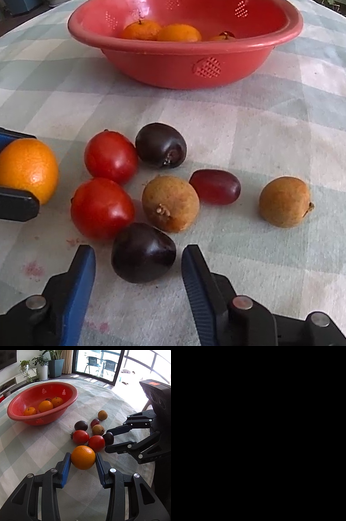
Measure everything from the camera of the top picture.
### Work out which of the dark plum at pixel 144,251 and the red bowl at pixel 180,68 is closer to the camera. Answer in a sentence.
Between the dark plum at pixel 144,251 and the red bowl at pixel 180,68, the lens is nearest to the dark plum.

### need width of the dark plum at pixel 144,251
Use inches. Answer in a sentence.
The span of the dark plum at pixel 144,251 from edge to edge is 1.1 inches.

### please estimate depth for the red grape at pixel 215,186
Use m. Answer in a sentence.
The red grape at pixel 215,186 sits 0.132 meters from the camera.

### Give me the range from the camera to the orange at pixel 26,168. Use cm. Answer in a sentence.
The orange at pixel 26,168 is at a depth of 12.7 centimeters.

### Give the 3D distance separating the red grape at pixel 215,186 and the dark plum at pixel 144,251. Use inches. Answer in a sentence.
Measured point to point, the red grape at pixel 215,186 and the dark plum at pixel 144,251 are 2.0 inches apart.

